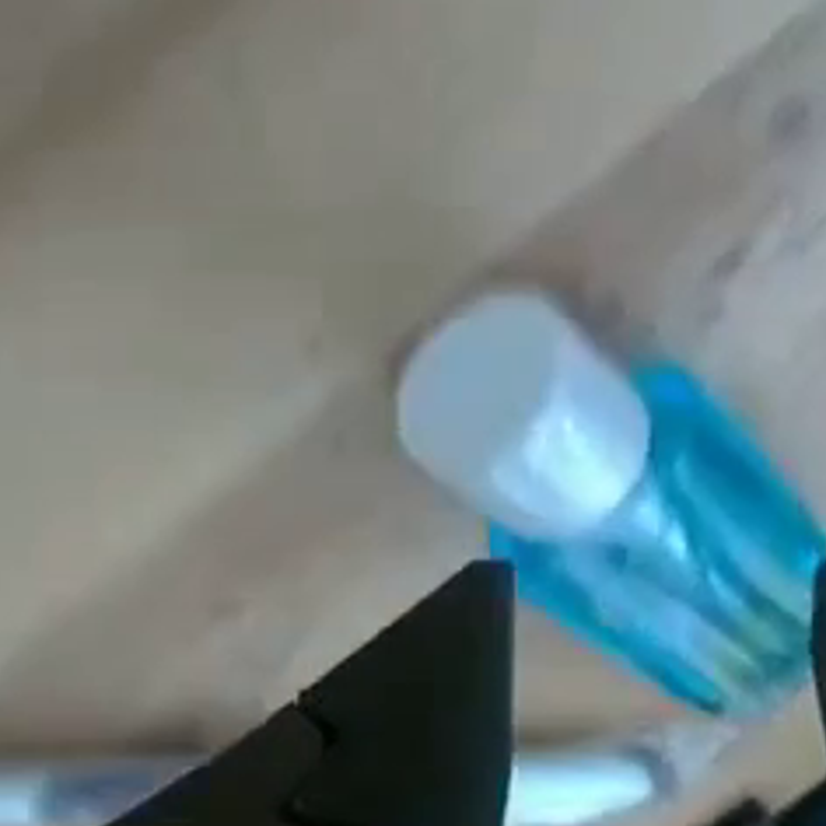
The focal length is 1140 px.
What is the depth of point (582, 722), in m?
0.20
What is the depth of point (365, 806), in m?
0.06
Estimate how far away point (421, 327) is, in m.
0.13
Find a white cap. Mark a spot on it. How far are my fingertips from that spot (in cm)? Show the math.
Where the fingertips would meet: pixel (660, 599), depth: about 11.0 cm
White cap: pixel (519, 404), depth: about 12.8 cm
Forward = object depth - fingertip depth = 12.8 - 11.0 = 1.8 cm
Right of the fingertips: about -1.4 cm
Down from the fingertips: about -1.9 cm
Straight-line distance = sqrt(forward^2 + right^2 + down^2) = sqrt(1.8^2 + (-1.4)^2 + (-1.9)^2) = 3.0 cm
